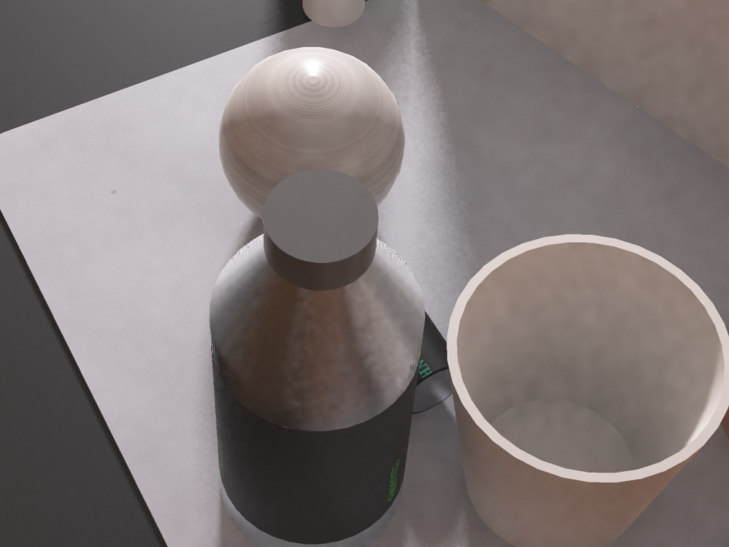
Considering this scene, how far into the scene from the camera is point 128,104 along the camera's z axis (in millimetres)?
643

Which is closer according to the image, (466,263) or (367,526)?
(367,526)

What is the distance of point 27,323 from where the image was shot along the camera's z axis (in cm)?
58.8

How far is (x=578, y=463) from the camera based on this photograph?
22.05 inches

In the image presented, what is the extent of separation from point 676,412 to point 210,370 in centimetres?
16.1

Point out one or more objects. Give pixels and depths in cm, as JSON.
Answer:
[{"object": "ball", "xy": [310, 124], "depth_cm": 56.1}]

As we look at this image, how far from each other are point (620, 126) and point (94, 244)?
20.8cm

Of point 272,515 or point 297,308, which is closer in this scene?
point 297,308

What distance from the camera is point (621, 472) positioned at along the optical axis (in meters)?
0.47

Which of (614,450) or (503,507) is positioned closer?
(503,507)

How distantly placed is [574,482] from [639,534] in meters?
0.09

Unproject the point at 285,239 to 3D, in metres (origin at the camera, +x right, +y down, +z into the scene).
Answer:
(-0.020, -0.009, 0.426)

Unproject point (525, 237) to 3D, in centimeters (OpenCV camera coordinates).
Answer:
(6.0, -1.3, 61.6)

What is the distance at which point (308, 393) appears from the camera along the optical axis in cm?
45.1

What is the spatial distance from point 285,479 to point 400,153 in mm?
144

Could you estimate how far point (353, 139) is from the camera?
56.5 centimetres

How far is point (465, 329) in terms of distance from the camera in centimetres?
50.9

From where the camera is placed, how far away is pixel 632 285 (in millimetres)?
525
